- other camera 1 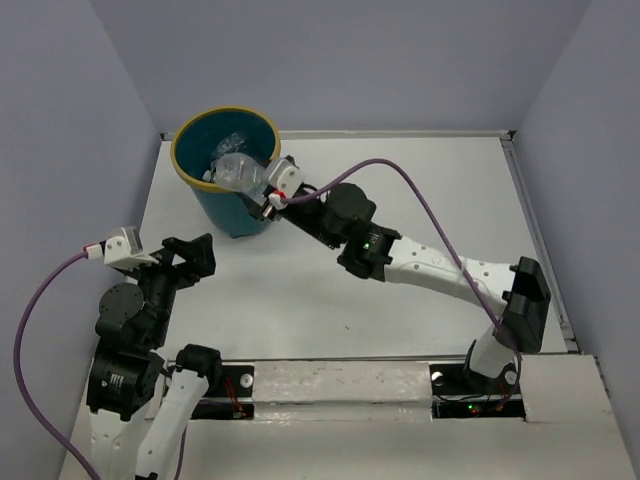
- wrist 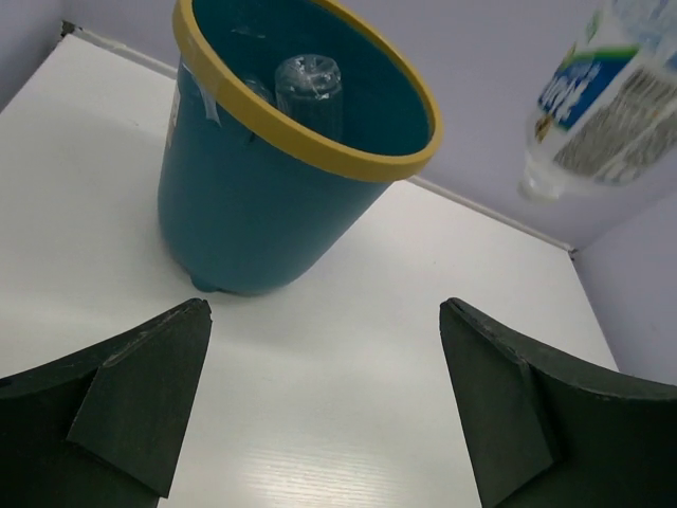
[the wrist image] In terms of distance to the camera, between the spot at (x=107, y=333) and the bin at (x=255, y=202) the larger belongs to the spot at (x=107, y=333).
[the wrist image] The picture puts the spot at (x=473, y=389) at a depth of 11.5 cm.
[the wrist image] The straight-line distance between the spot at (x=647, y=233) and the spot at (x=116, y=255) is 106.8 cm.
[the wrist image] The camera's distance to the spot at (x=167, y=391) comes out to 11.4 cm.
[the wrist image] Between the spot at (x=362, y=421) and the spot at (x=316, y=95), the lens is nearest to the spot at (x=316, y=95).
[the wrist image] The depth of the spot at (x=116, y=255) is 45.4 cm.
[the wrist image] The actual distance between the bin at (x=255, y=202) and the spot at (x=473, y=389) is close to 26.6 cm.
